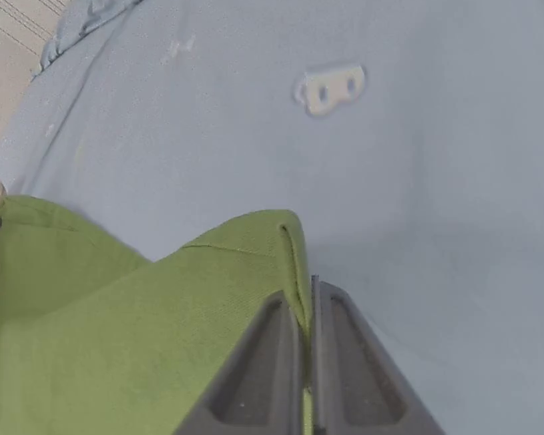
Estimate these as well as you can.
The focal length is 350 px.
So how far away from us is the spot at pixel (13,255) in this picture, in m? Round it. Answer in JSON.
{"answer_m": 0.36}

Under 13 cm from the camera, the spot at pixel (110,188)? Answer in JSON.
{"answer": false}

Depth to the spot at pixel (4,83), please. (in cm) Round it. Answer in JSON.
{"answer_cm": 196}

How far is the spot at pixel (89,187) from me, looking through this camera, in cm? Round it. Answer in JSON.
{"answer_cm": 36}

